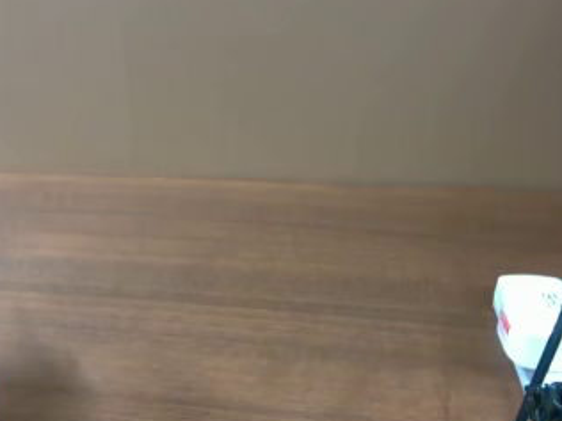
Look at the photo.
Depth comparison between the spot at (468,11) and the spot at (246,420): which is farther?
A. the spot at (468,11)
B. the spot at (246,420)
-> A
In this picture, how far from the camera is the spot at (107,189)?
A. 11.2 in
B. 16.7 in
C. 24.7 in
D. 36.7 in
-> C
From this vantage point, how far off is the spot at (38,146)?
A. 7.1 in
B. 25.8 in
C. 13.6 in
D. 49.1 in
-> B
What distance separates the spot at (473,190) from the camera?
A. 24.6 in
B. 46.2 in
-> A
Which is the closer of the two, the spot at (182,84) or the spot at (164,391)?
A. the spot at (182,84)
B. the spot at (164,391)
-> B
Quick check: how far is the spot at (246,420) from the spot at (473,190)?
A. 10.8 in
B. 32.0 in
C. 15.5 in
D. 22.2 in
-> C
